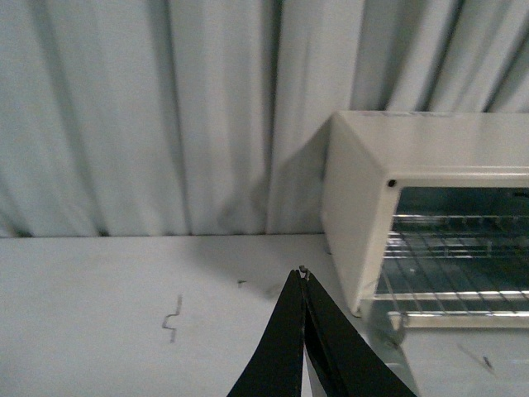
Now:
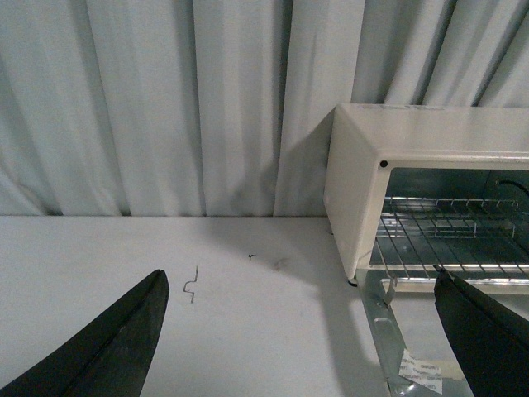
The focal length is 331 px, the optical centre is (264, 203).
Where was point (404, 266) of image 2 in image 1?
[414, 295]
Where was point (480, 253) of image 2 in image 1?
[497, 276]
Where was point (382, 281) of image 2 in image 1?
[389, 315]
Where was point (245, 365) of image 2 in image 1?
out of view
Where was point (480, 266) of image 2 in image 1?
[500, 293]
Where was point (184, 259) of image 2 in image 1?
[166, 286]
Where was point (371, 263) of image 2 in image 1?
[376, 292]
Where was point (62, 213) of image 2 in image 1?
[32, 235]
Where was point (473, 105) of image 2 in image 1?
[483, 111]
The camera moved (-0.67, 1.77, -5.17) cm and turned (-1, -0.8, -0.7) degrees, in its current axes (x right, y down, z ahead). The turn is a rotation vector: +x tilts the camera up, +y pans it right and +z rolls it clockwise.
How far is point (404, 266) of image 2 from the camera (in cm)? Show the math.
In image 1: (414, 295)
Lens distortion: small
Without the rotation = (414, 295) rotated by (1, 0.8, 0.7) degrees = (418, 291)
Disparity in y = 291 − 266 = 25 px
Pixels from centre = 291 − 203 = 88 px
Depth = (focal length × move down − pixels from centre × move ahead) / disparity = (331 × 1.77 − 88 × (-5.17)) / 25 = (585.87 − (-454.96)) / 25 = 1040.83 / 25 = 41.6 cm
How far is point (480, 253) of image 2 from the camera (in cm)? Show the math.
In image 1: (497, 276)
Lens distortion: small
Without the rotation = (497, 276) rotated by (1, 0.8, 0.7) degrees = (502, 274)
Disparity in x = 502 − 480 = 22 px
Pixels from centre = 502 − 264 = 238 px
Depth = (focal length × move right − pixels from centre × move ahead) / disparity = (331 × (-0.67) − 238 × (-5.17)) / 22 = (-221.77 − (-1230.46)) / 22 = 1008.69 / 22 = 45.8 cm
